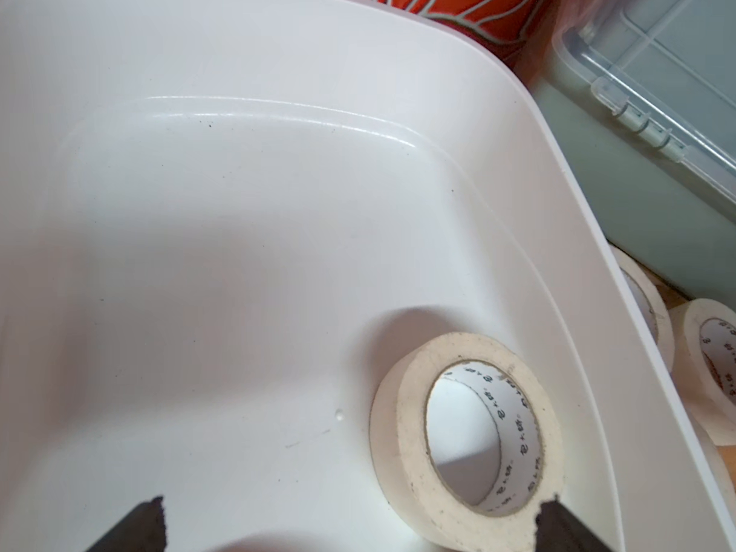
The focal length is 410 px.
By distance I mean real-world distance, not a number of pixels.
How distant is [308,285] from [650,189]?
274mm

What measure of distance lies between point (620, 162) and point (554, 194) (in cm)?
7.6

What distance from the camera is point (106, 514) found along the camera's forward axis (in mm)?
180

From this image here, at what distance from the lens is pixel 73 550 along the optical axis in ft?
0.556

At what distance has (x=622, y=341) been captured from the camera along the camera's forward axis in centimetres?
25.8

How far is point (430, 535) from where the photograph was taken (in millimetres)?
217

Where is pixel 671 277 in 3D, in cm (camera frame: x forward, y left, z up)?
(39.5, -28.0, -0.2)

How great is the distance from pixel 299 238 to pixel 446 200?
131 millimetres

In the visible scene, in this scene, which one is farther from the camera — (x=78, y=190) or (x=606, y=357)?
(x=606, y=357)

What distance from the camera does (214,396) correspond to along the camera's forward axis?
0.219 metres

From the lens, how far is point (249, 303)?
0.814 feet

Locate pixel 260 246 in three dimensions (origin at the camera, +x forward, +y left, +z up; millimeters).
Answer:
(266, 72, 18)

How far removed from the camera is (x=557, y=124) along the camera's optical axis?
0.335 metres

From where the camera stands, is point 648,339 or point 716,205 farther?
point 716,205

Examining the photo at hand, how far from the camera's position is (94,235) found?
0.746 feet

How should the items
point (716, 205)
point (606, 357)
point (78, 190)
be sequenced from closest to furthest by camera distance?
point (78, 190), point (606, 357), point (716, 205)

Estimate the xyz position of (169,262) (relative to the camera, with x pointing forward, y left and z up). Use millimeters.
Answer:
(239, 120, 7)

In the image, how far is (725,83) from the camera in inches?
11.24

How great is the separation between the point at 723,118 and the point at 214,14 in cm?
34.0

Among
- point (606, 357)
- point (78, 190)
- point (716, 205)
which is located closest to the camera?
point (78, 190)

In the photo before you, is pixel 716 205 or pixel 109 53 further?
pixel 716 205

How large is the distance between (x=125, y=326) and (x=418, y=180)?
0.237 meters

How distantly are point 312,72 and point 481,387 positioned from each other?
240mm
